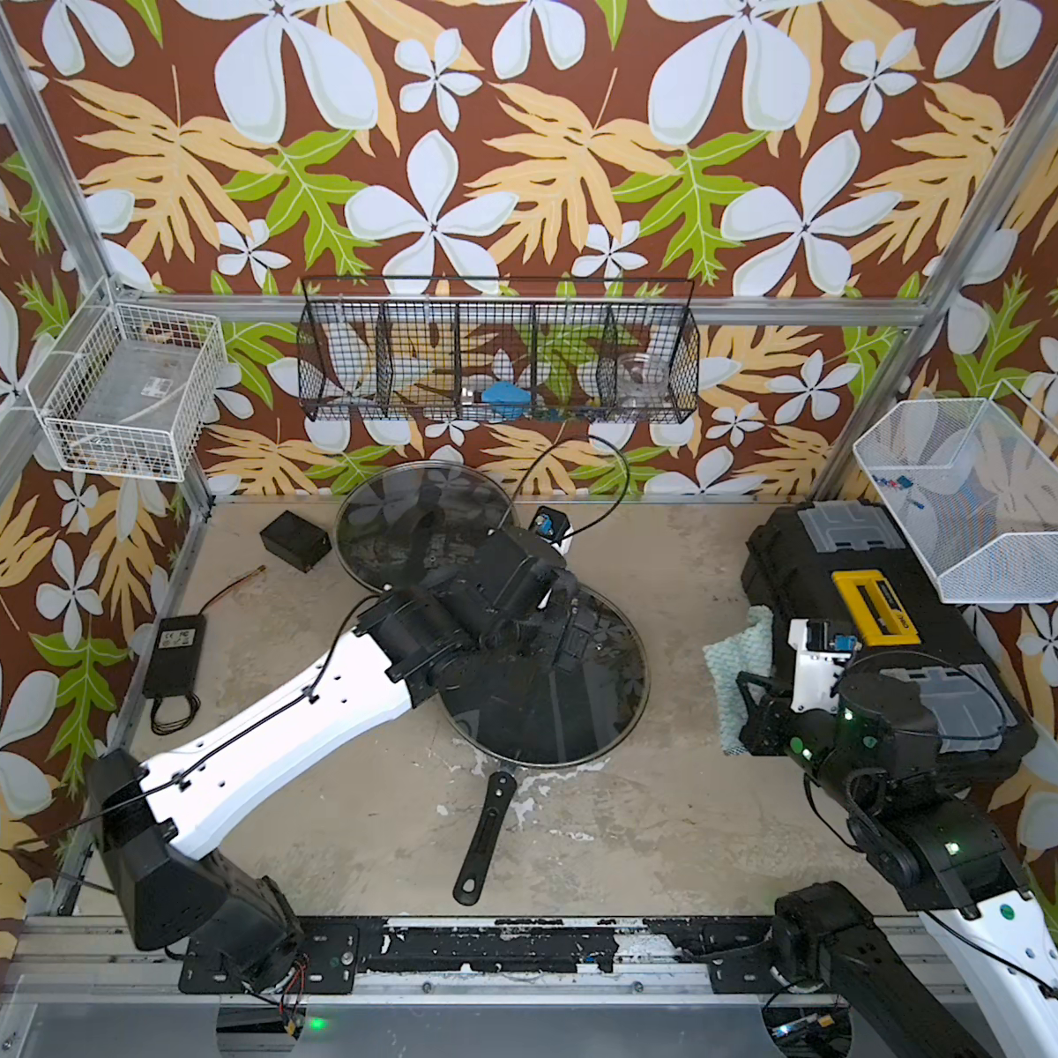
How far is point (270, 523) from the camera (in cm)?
113.8
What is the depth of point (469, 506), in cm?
121.0
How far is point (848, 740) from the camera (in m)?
0.535
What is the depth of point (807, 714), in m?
0.619
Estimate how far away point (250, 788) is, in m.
0.424
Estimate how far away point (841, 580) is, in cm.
89.1
